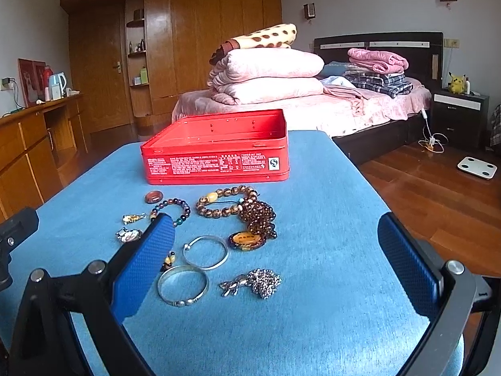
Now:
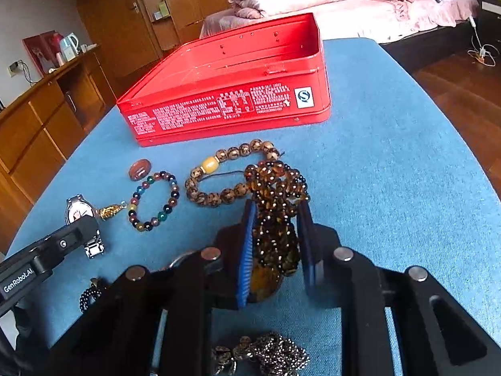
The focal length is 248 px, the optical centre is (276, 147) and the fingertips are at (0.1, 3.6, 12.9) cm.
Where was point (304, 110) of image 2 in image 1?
[273, 172]
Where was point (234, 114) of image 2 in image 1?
[227, 170]
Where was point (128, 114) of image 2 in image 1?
[148, 157]
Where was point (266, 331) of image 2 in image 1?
[254, 272]
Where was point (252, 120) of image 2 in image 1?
[238, 175]
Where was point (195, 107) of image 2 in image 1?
[202, 161]
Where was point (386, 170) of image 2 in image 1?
[321, 202]
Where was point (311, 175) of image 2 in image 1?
[276, 205]
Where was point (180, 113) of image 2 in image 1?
[190, 164]
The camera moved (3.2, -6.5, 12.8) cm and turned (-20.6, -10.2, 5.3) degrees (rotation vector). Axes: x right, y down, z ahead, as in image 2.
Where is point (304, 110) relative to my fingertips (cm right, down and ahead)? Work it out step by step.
In image 1: (273, 172)
Lens distortion: small
Corrected for the turn = (273, 172) rotated by (20.6, 10.2, -5.3) degrees = (317, 79)
Disparity in y = 79 - 110 = -31 px
Pixels from centre = 79 - 147 = -68 px
Depth = (focal length * move down - pixels from centre * move ahead) / disparity = (248 * (-6.5) - (-68) * 12.8) / (-31) = (-1612 - (-870.4)) / (-31) = -741.6 / (-31) = 23.9 cm
Right of the camera = (x - centre x) * depth / focal length = (304 - 276) * 23.9 / 248 = 2.7 cm
Down from the camera = (y - centre y) * depth / focal length = (110 - 147) * 23.9 / 248 = -3.6 cm
Offset = (right, down, depth) - fingertips = (2.7, -3.6, 23.9) - (0.1, 3.6, 12.9) = (2.6, -7.2, 11.0) cm
Between the fingers? no
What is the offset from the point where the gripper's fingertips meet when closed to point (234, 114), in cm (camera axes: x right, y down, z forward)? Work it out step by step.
In image 1: (227, 170)
Lens distortion: small
Corrected for the turn = (227, 170) rotated by (20.6, 10.2, -5.3) degrees = (270, 82)
Disparity in x = 270 - 234 = 36 px
Pixels from centre = 270 - 276 = -6 px
Depth = (focal length * move right - pixels from centre * move ahead) / disparity = (248 * 3.2 - (-6) * 12.8) / 36 = (793.6 - (-76.8)) / 36 = 870.4 / 36 = 24.2 cm
Right of the camera = (x - centre x) * depth / focal length = (234 - 276) * 24.2 / 248 = -4.1 cm
Down from the camera = (y - centre y) * depth / focal length = (114 - 147) * 24.2 / 248 = -3.2 cm
Offset = (right, down, depth) - fingertips = (-4.1, -3.2, 24.2) - (0.1, 3.6, 12.9) = (-4.2, -6.8, 11.3) cm
Between the fingers? no
